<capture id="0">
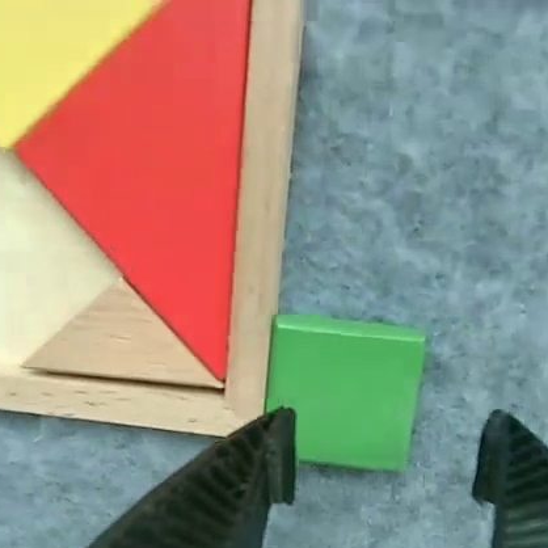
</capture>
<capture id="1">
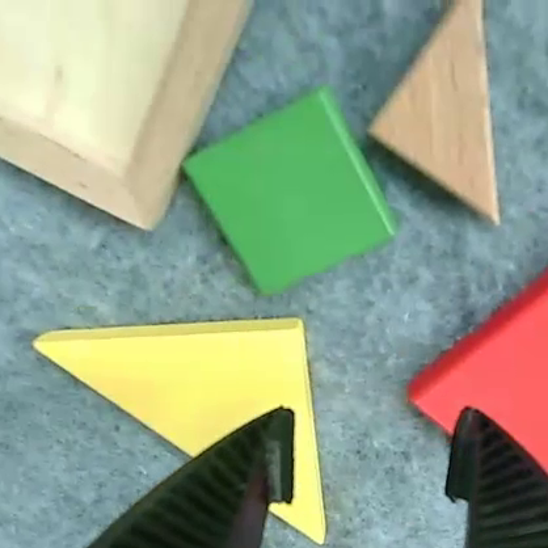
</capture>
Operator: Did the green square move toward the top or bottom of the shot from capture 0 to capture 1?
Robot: top
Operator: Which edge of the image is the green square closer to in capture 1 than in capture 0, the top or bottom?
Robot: top
